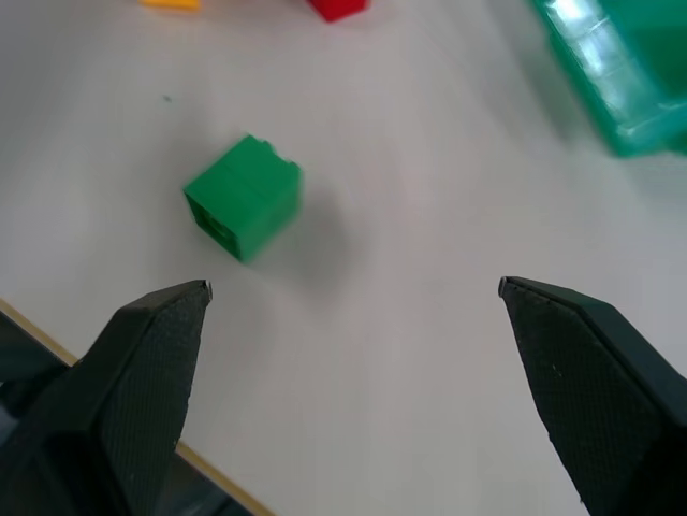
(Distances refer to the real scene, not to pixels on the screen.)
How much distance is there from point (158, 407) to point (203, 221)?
115mm

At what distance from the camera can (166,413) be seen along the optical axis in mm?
76

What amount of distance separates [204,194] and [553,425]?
0.136 meters

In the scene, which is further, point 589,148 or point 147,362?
point 589,148

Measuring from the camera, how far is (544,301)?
0.084 meters

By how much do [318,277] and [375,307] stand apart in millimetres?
28

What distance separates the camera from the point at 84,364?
0.206 feet

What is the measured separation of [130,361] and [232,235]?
0.337 ft

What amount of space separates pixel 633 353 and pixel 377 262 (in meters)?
0.131

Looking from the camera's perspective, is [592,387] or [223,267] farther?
[223,267]

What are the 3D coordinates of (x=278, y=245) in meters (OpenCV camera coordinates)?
(-0.027, -0.004, 0.191)

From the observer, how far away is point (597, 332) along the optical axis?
0.069 metres

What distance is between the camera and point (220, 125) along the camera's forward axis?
210 millimetres

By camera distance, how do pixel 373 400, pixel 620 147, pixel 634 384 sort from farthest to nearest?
pixel 620 147
pixel 373 400
pixel 634 384

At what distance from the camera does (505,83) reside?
0.247 meters

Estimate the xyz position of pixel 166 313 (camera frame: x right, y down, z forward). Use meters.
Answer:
(-0.032, 0.011, 0.079)

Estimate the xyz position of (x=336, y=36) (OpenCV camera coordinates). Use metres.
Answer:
(-0.002, -0.127, 0.245)

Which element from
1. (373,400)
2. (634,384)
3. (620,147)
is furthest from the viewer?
(620,147)

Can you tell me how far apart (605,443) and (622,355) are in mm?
14

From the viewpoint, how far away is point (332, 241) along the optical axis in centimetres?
19.5

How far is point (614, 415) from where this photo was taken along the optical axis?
0.210 ft

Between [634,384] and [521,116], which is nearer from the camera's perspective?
[634,384]

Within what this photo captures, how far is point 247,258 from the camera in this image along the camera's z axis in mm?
185
